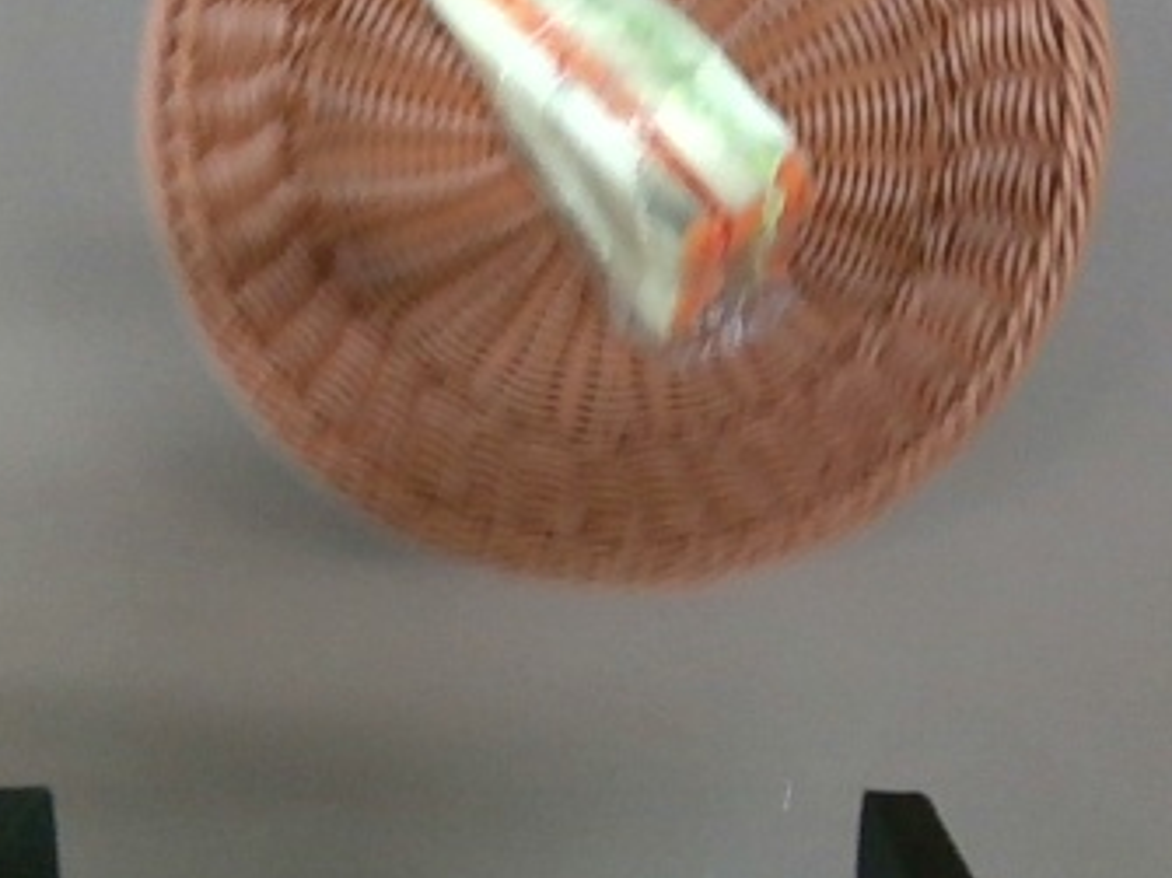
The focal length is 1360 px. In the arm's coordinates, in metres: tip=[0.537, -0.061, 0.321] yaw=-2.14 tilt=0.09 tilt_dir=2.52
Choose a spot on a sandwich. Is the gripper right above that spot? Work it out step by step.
Sandwich: pixel (617, 162)
Going straight down, the gripper lands at: (531, 293)
Offset right in the picture ≈ 0.025 m
Offset up in the picture ≈ 0.055 m
Picture right, in the arm's axes = (cos(yaw), sin(yaw)) = (cos(-2.14), sin(-2.14)) = (-0.539, -0.842)
Picture up, in the arm's axes = (-sin(yaw), cos(yaw)) = (0.842, -0.539)
Move = offset right * picture right + offset up * picture up = 0.025 * (-0.539, -0.842) + 0.055 * (0.842, -0.539) = (0.033, -0.051) m
New position = tip + move = (0.537, -0.061) + (0.033, -0.051) = (0.570, -0.112) m
Distance to move = sqrt(0.033^2 + (-0.051)^2) = 0.061 m
Lined up (within 0.02 m)? 0.061 >= 0.02, so no
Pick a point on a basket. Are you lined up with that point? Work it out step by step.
Basket: pixel (281, 218)
Going straight down, the gripper lands at: (531, 293)
Offset right in the picture ≈ -0.082 m
Offset up in the picture ≈ 0.028 m
Picture right, in the arm's axes = (cos(yaw), sin(yaw)) = (cos(-2.14), sin(-2.14)) = (-0.539, -0.842)
Picture up, in the arm's axes = (-sin(yaw), cos(yaw)) = (0.842, -0.539)
Move = offset right * picture right + offset up * picture up = -0.082 * (-0.539, -0.842) + 0.028 * (0.842, -0.539) = (0.068, 0.054) m
New position = tip + move = (0.537, -0.061) + (0.068, 0.054) = (0.605, -0.007) m
Distance to move = sqrt(0.068^2 + 0.054^2) = 0.087 m
Lined up (within 0.02 m)? 0.087 >= 0.02, so no
